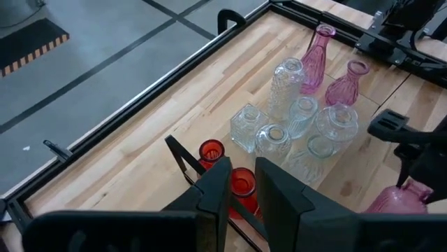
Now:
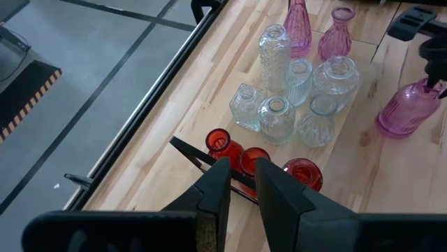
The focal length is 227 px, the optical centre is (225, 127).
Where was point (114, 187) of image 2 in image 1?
[90, 168]
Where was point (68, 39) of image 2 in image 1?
[86, 9]
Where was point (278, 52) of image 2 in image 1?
[290, 84]
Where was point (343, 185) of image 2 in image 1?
hidden
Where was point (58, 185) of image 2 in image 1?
[28, 147]
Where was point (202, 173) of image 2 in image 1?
[184, 178]
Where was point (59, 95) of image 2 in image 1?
[59, 59]
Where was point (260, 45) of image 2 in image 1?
[275, 73]
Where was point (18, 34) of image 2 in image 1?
out of view
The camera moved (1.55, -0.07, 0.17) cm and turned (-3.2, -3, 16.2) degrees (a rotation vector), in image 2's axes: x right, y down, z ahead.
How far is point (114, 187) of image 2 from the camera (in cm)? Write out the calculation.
Match in image 1: (90, 168)
Lens distortion: small
With the camera's turn undone = (90, 168) rotated by (3.2, 3, -16.2) degrees = (121, 187)
Shift in x = 121 - 114 = 7 px, too small to triangulate
Depth: about 50.1 cm
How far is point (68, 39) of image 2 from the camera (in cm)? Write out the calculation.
Match in image 1: (86, 9)
Lens distortion: small
With the camera's turn undone = (86, 9) rotated by (3.2, 3, -16.2) degrees = (70, 39)
Shift in x = 70 - 68 = 2 px, too small to triangulate
Depth: about 233.4 cm
